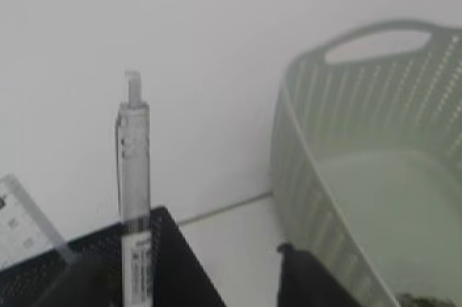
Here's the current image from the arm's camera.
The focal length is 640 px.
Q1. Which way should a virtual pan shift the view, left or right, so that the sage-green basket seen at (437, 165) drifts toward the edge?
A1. left

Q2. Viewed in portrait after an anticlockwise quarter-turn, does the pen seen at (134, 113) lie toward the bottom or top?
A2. bottom

